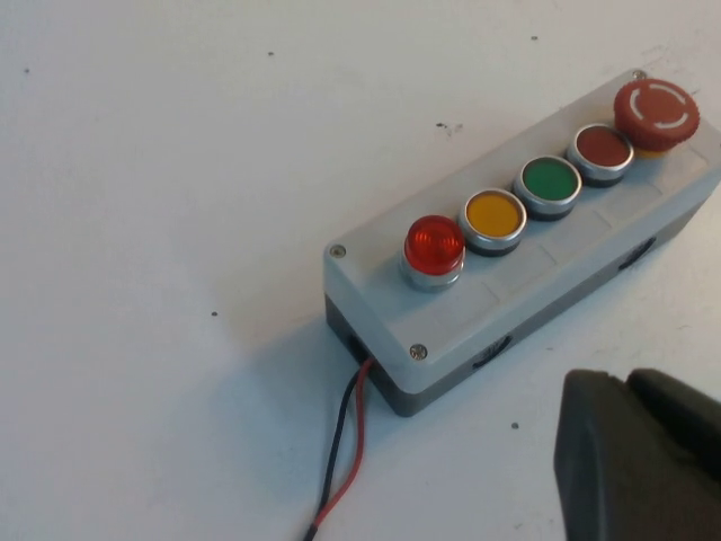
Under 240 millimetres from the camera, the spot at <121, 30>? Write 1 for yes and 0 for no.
0
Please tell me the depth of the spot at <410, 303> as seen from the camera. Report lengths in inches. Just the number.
11.2
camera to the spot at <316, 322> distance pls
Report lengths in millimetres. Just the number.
374
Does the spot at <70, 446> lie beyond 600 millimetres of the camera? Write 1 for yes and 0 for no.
0
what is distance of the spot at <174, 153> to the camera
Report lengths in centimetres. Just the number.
44.0
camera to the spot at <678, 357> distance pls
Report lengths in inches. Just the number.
13.9
